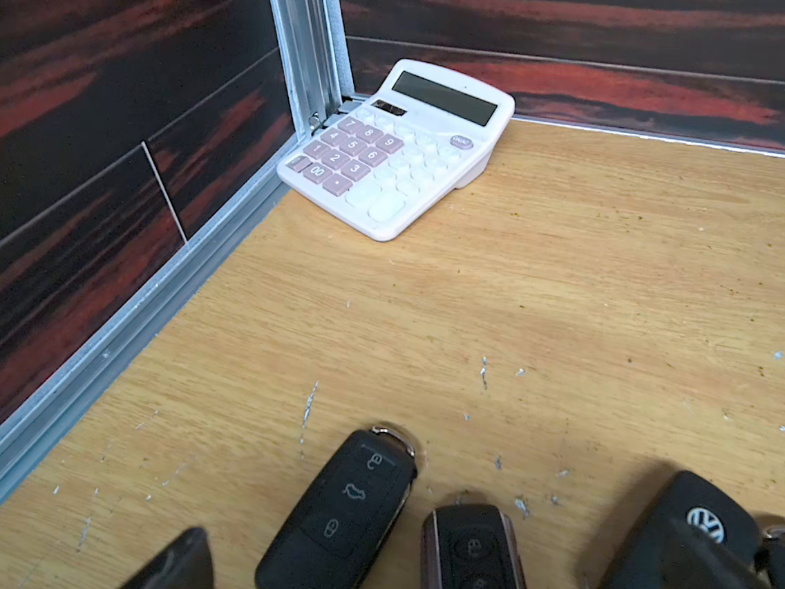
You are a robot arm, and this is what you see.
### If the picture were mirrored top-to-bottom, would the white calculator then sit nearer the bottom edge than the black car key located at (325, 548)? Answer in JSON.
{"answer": "yes"}

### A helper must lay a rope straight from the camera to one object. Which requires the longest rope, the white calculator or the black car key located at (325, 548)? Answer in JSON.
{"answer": "the white calculator"}

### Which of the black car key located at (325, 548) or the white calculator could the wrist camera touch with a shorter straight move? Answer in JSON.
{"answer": "the black car key"}

